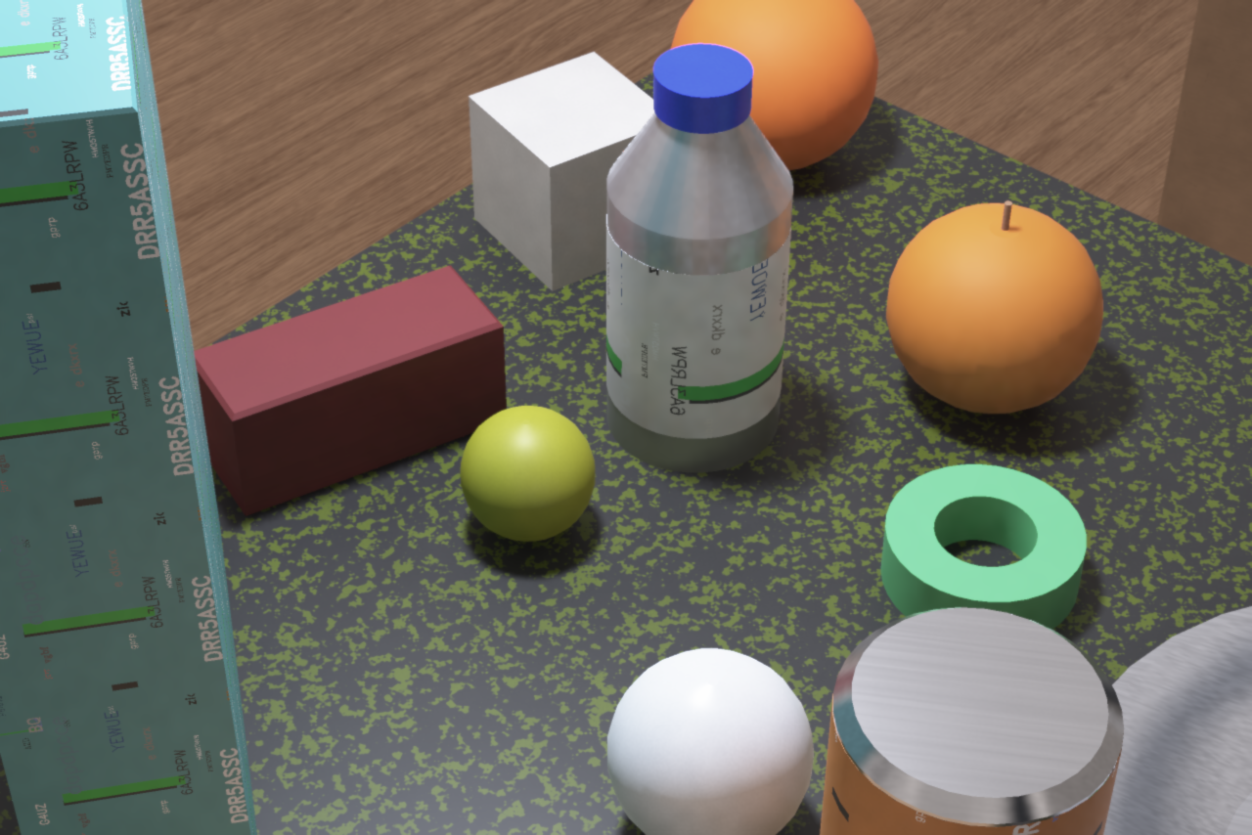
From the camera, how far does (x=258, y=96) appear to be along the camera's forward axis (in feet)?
8.525

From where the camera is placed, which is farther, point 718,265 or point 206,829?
point 718,265

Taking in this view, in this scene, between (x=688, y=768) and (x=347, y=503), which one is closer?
(x=688, y=768)

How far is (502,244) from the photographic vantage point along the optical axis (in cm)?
86.3

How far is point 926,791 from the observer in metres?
0.508

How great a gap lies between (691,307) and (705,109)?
65mm

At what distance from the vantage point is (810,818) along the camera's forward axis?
0.657 metres

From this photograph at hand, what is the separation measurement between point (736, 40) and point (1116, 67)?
6.204 feet

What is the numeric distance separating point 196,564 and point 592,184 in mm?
353

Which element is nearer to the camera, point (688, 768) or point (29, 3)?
point (29, 3)

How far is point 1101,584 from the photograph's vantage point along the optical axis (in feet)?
2.391

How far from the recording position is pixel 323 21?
2720mm

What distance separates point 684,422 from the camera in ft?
2.472

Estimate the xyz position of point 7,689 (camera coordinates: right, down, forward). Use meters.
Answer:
(-0.136, 0.060, 0.510)

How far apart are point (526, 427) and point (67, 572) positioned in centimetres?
24.5

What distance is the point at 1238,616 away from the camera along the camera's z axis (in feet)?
2.272

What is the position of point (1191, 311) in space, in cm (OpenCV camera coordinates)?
(20.3, -3.8, 83.4)

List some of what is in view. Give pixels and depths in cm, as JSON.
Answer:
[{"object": "ball", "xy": [710, 747], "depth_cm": 61.0}]
